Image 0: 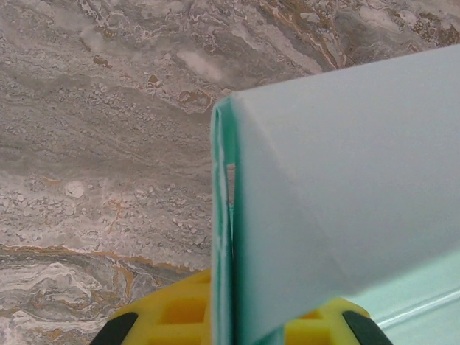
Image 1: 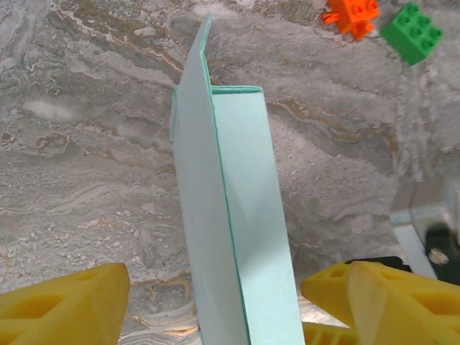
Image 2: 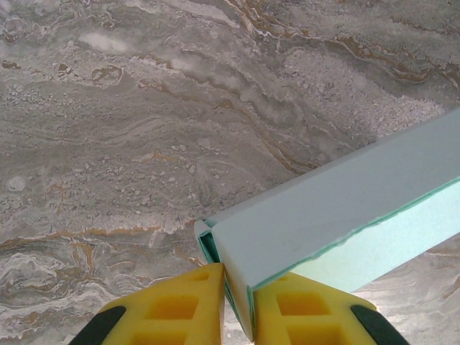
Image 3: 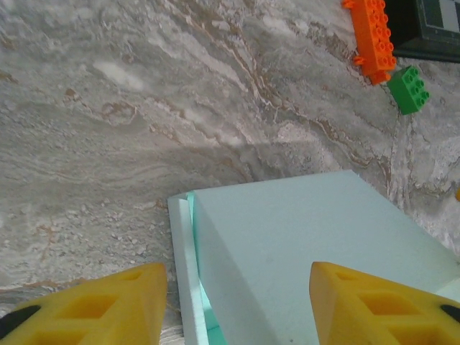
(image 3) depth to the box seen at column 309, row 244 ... 15.6 cm.
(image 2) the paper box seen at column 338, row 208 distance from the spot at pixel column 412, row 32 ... 24.4 cm.
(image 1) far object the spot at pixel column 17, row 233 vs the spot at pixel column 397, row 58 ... The spot at pixel column 397, row 58.
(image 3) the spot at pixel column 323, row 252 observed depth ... 15.4 cm.
